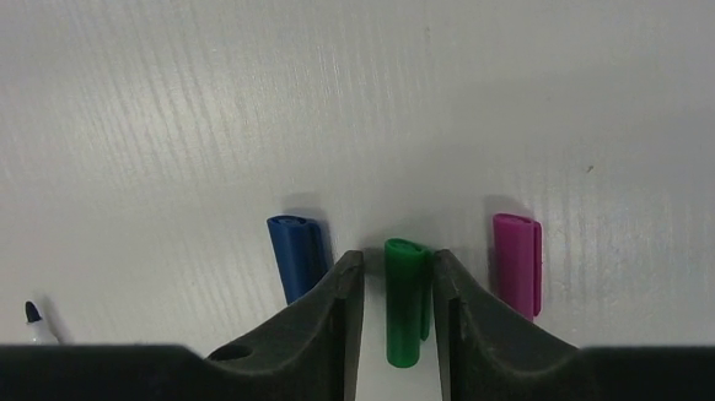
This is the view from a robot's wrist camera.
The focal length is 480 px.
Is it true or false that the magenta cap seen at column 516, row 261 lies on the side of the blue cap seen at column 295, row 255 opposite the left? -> true
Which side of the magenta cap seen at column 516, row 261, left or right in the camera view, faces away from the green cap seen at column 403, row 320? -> right
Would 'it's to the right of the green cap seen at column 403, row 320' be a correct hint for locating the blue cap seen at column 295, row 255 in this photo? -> no
